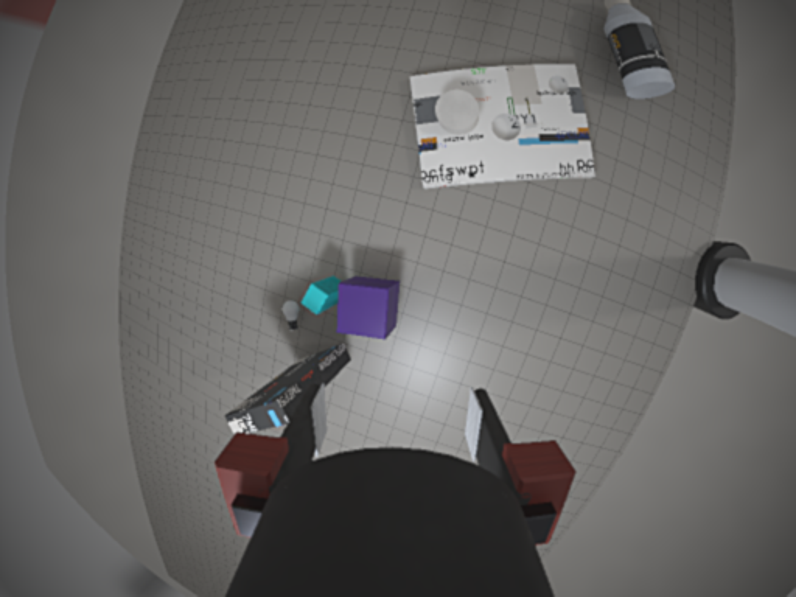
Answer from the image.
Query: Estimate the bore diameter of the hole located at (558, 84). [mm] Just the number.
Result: 22
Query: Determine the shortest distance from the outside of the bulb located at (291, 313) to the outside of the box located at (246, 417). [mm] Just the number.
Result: 37
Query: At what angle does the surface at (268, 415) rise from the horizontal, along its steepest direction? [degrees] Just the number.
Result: 0
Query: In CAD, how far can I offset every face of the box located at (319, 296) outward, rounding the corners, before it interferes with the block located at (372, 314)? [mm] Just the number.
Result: 7
